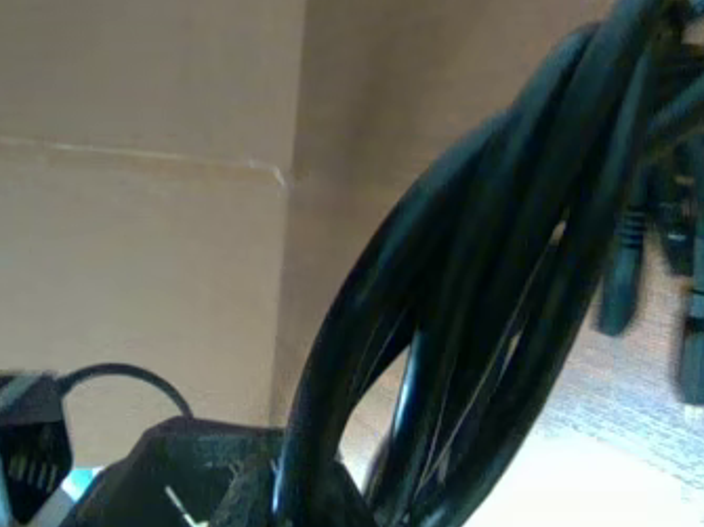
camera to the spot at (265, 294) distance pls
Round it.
92 centimeters
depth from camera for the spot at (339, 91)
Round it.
77 centimeters
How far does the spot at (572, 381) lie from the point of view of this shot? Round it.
41 centimeters
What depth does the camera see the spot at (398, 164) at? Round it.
63 centimeters
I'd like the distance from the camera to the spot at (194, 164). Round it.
87 centimeters
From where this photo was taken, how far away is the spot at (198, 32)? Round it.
84 centimeters
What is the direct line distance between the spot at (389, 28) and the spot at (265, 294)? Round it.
41 centimeters
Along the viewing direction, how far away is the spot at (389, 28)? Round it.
66 centimeters
